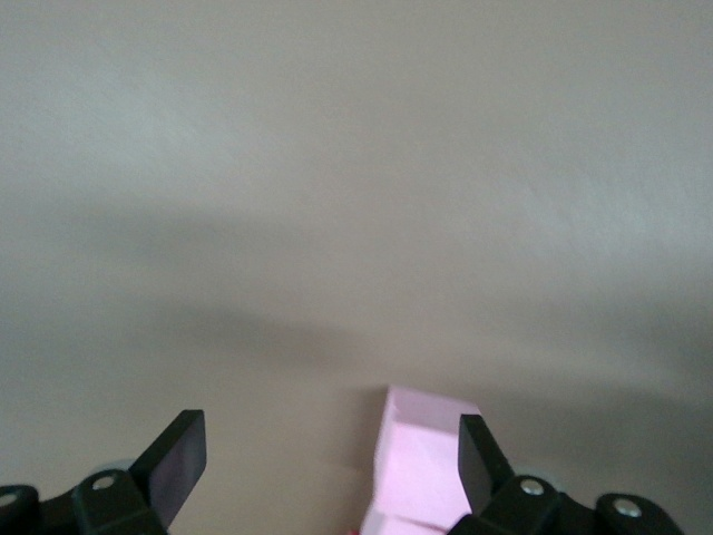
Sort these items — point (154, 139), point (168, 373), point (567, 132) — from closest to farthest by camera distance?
1. point (567, 132)
2. point (154, 139)
3. point (168, 373)

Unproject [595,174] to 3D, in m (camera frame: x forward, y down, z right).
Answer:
(0.282, -0.064, 0.155)

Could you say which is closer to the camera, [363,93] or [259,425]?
[363,93]

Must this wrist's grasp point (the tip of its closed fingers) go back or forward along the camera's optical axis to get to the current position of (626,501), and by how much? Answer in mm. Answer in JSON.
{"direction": "back", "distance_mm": 67}

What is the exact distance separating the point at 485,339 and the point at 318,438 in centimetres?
14.2

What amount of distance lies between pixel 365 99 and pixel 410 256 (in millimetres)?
109

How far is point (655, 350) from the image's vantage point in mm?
293

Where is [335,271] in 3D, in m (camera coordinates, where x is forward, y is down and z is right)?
(0.303, -0.001, -0.017)

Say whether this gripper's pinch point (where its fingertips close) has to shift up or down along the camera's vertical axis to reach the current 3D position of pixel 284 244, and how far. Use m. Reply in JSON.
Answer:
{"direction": "up", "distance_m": 0.082}

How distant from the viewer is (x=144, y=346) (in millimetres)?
320

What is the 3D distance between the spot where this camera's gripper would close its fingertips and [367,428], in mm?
160

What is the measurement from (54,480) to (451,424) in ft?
1.034

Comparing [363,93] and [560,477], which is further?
[560,477]

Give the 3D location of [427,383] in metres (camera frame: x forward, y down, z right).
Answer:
(0.307, 0.079, 0.048)

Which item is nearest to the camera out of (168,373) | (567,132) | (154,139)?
(567,132)

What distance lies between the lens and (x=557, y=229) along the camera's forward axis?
0.288 metres

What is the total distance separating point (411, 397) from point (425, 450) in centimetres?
4.6

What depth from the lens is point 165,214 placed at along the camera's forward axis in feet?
1.007

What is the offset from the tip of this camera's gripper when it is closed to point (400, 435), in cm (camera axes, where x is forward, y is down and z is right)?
(9.7, 3.7, 3.5)

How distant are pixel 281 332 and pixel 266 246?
0.062m

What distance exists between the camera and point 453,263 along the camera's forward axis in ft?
0.970

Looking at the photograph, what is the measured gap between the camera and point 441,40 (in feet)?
0.916

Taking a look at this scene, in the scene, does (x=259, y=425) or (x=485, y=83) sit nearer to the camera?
(x=485, y=83)

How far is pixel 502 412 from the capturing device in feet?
1.003

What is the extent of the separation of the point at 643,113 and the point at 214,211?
0.960ft

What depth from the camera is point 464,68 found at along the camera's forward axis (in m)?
0.280

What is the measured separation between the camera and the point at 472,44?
0.278 m
